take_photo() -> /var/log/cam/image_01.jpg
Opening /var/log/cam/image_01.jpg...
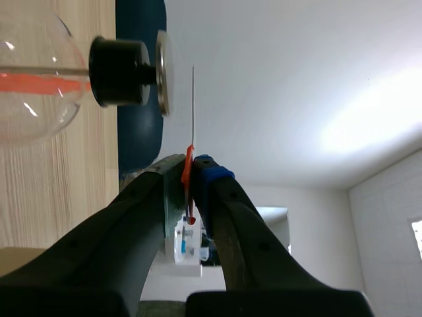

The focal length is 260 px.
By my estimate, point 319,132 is sixty-six inches from the camera.
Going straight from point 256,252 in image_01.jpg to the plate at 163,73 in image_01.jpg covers four inches.
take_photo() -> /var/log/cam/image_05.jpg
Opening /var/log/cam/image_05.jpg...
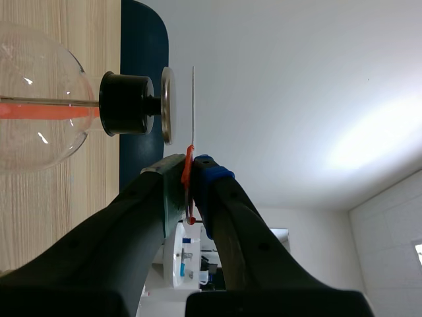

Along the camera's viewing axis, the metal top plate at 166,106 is five inches out.
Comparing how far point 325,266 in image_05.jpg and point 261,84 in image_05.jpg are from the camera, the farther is point 325,266 in image_05.jpg.
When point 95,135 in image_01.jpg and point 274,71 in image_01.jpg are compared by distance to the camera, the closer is point 95,135 in image_01.jpg.
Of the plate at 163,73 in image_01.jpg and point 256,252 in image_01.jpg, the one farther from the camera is the plate at 163,73 in image_01.jpg.
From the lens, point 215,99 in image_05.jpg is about fifty inches away.
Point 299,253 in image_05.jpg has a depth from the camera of ninety-six inches.
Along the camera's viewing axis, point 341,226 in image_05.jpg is one hundred one inches out.
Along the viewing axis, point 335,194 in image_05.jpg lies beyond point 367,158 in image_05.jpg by twenty-one inches.
